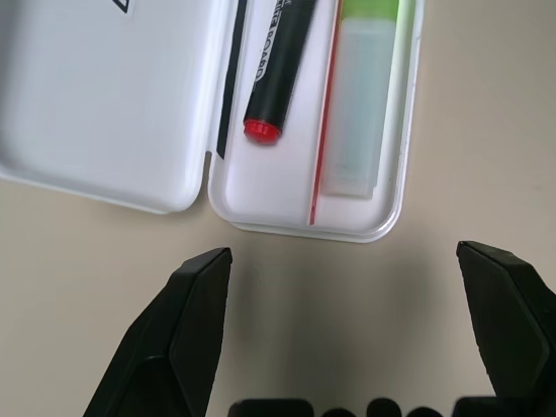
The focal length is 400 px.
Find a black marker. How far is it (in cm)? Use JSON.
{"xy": [268, 106], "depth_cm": 17.1}
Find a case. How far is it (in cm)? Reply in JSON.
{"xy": [115, 93], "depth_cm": 14.5}
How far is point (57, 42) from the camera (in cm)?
12.7
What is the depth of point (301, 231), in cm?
17.5
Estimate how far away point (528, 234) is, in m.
0.17
